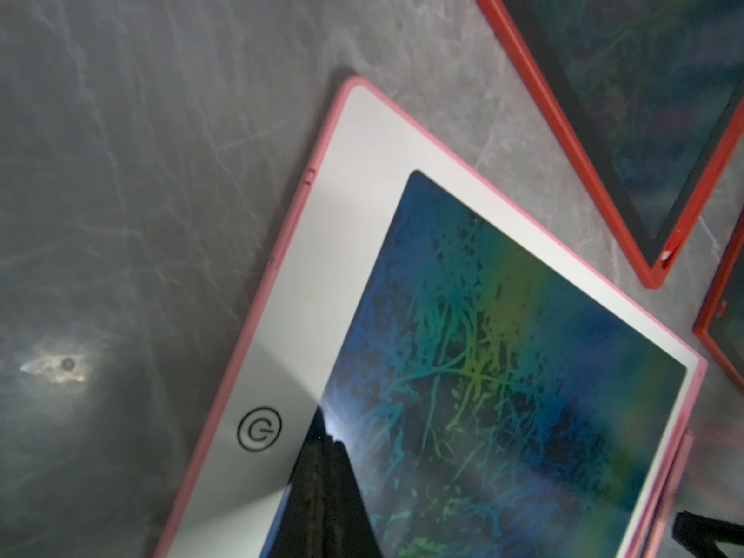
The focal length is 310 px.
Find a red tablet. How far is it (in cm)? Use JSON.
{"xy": [647, 76], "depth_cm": 13.1}
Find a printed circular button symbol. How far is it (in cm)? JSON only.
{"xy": [262, 423], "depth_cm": 8.8}
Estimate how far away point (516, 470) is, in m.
0.135
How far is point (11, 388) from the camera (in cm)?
6.9
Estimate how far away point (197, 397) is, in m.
0.083
